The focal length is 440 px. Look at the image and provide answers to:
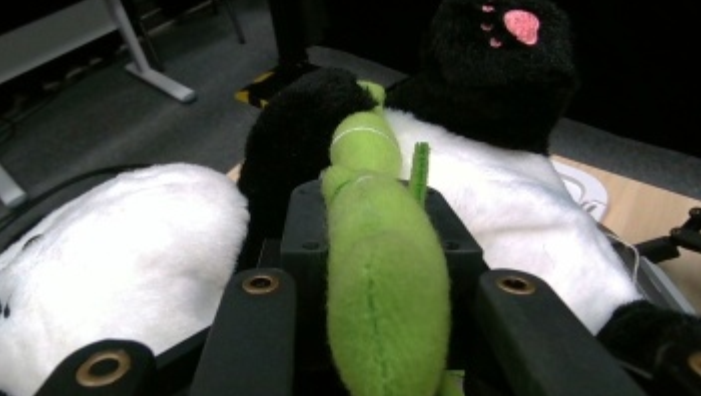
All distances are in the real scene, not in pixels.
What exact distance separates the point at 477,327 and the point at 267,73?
1.974m

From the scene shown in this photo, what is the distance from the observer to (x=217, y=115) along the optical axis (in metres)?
1.738

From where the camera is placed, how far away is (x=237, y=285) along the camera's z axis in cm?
7.4

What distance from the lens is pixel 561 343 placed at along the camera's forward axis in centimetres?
6.1

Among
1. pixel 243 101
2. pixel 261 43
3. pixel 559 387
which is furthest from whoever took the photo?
pixel 261 43

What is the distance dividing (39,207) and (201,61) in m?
0.995

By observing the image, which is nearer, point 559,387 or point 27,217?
point 559,387

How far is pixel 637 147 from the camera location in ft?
4.227

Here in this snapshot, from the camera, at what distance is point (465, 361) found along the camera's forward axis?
0.081m

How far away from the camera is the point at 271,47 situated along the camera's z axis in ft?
6.860

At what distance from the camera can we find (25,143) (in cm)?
170.9

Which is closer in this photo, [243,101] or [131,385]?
[131,385]

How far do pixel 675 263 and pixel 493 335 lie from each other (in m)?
0.442

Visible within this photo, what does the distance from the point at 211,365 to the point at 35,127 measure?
2.205 meters

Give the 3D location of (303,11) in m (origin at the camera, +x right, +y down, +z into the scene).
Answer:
(-0.171, -0.675, 1.553)

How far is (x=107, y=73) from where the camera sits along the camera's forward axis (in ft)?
6.733

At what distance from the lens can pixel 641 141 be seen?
1.271m

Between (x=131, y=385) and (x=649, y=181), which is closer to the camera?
(x=131, y=385)

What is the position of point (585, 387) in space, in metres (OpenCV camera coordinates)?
(0.028, 0.023, 0.053)

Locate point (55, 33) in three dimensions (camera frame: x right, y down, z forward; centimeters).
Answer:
(-119.6, -67.0, 168.1)

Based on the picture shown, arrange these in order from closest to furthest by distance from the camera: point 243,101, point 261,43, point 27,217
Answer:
point 27,217, point 243,101, point 261,43

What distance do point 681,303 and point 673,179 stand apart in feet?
3.755

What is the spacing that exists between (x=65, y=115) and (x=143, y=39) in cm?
49.0
